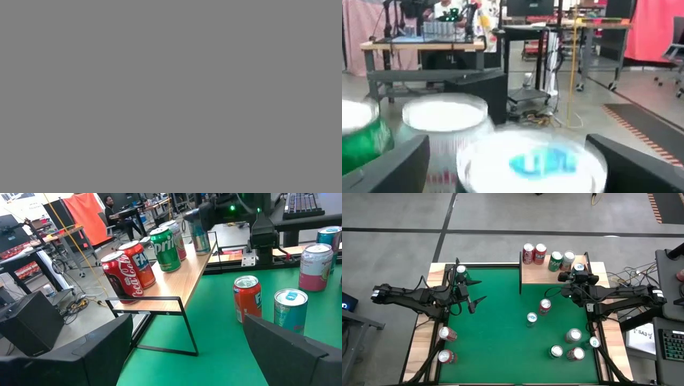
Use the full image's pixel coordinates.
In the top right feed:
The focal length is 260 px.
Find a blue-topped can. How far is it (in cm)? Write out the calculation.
Location: (531, 185)
Edges: (457, 188), (605, 188)
Size in pixels = 605 - 457 = 148 px
Physical size ≈ 4.5 cm
Depth = focal length × physical size / size in pixels = 260 × 4.5 / 148 = 7.9 cm
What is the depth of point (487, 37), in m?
3.13
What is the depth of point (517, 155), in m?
0.09
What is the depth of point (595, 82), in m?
4.18
